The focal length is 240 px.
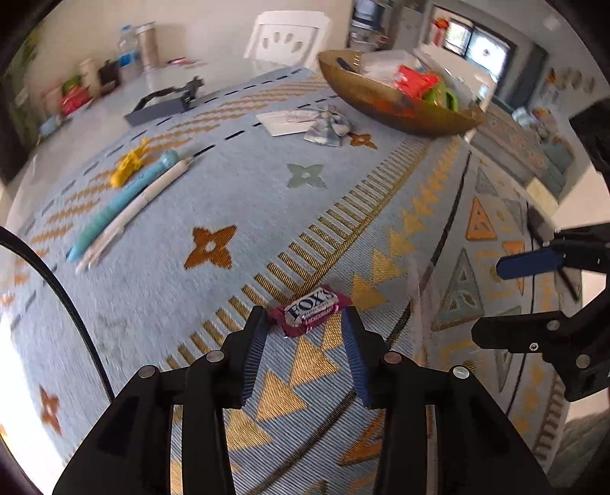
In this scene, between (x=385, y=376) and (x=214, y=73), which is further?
(x=214, y=73)

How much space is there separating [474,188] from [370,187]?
6.08 inches

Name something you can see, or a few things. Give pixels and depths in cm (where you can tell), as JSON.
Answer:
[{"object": "white pen", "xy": [141, 206], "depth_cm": 15.9}, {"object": "blue pen", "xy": [122, 202], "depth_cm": 15.2}, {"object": "yellow clip", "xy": [130, 164], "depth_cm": 17.4}, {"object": "white chair", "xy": [288, 38]}, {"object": "fabric bow", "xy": [330, 128], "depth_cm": 22.2}]

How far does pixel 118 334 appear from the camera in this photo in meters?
0.11

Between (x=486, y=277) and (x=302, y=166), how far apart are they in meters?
0.19

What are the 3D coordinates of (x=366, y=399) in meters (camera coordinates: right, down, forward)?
(0.022, 0.049, 0.066)

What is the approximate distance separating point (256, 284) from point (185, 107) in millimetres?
285

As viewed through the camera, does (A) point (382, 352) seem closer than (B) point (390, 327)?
Yes

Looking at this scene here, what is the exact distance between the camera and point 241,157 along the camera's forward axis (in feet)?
0.66

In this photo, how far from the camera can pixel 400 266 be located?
153mm

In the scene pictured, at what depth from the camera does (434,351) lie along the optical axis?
0.12 m

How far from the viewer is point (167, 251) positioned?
0.471 feet

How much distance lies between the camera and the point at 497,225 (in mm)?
193

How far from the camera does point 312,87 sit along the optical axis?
1.085ft

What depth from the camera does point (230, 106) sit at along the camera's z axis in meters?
0.27

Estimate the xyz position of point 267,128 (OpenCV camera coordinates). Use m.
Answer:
(-0.039, -0.141, 0.233)

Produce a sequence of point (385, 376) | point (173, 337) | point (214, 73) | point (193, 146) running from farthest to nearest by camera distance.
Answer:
point (214, 73) → point (193, 146) → point (173, 337) → point (385, 376)

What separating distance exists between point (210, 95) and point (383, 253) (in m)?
0.35
